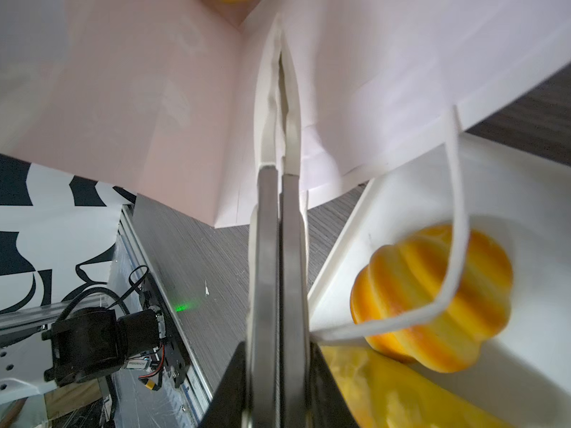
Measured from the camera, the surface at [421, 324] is 120 mm away.
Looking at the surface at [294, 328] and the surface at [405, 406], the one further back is the surface at [405, 406].
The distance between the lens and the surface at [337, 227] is 203 mm.
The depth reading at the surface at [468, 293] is 116 mm.
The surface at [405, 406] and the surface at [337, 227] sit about 116 mm from each other.
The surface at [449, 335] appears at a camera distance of 118 mm.
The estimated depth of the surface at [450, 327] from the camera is 117 mm.
